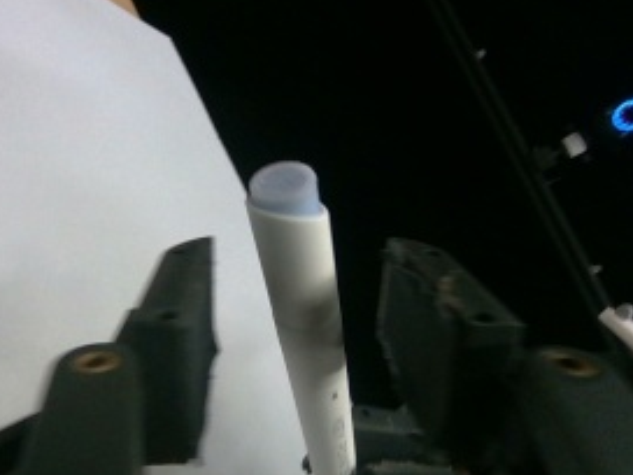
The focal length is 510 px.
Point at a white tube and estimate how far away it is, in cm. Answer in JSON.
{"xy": [289, 215], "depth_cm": 7.8}
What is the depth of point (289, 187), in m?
0.078
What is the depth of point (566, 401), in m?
0.060
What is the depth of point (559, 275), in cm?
100.1
